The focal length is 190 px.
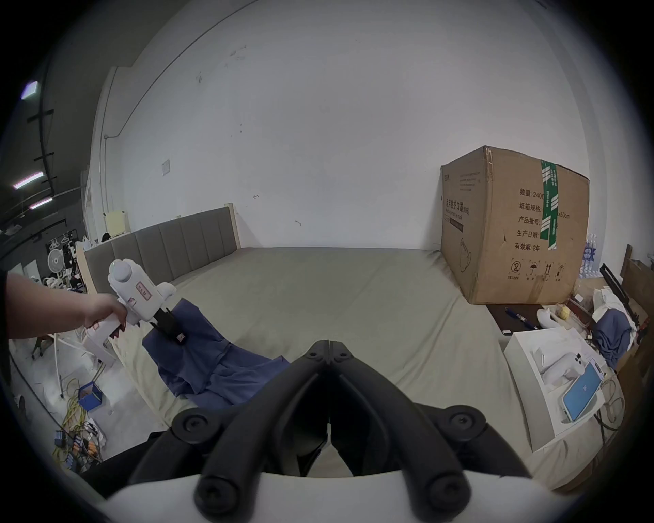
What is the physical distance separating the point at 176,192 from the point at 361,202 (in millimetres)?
1973

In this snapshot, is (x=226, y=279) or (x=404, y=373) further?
(x=226, y=279)

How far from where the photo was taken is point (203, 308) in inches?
24.97

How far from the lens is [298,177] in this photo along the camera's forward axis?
1188mm

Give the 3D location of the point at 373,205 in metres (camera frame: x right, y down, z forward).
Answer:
(0.279, -0.334, 1.103)

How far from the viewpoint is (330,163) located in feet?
3.59

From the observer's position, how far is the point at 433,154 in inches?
34.50

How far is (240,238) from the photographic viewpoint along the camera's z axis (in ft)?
4.99

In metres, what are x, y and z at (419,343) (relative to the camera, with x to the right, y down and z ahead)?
(0.223, 0.197, 0.407)

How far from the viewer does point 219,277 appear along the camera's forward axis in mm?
929

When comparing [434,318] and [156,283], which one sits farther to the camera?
[156,283]

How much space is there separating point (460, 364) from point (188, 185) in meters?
2.31

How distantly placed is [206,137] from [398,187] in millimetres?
1674

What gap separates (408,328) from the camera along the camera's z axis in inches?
18.44

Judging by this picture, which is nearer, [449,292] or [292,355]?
[292,355]

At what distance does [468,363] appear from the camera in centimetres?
31.5

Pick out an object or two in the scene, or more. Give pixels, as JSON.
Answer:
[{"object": "white tray", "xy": [524, 357]}, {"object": "phone", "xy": [581, 389]}]

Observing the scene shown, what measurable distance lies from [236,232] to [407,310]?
1.45 meters
